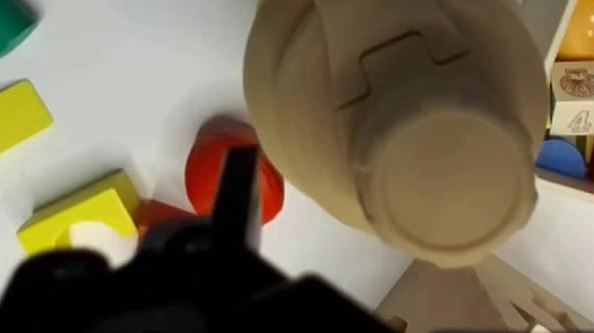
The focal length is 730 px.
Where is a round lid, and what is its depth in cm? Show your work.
Pixel: (445, 159)
Edges: (439, 91), (449, 266)
Size in pixels = sqrt((449 - 439)^2 + (266 - 91)^2) = 175 px
Physical size ≈ 4.0 cm
Depth = focal length * physical size / size in pixels = 730 * 4.0 / 175 = 16.7 cm
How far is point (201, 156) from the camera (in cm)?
39.0
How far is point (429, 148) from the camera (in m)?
0.157
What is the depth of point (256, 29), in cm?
21.1
